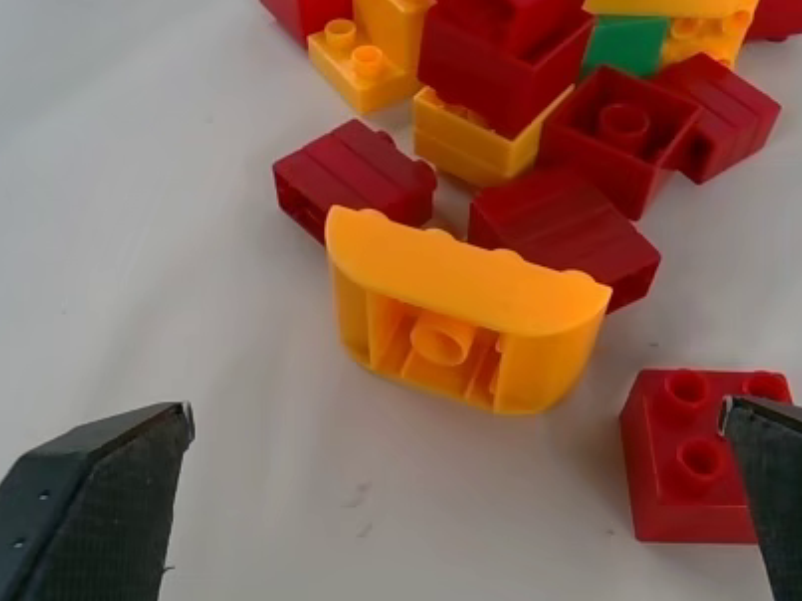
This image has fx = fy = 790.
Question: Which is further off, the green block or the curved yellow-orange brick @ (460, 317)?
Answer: My answer is the green block.

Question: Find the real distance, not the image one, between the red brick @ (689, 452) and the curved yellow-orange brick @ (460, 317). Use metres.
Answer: Best guess: 0.051 m.

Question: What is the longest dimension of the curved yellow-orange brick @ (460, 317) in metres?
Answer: Somewhere around 0.054 m.

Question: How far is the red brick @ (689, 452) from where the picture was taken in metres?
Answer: It's roughly 0.149 m from the lens.

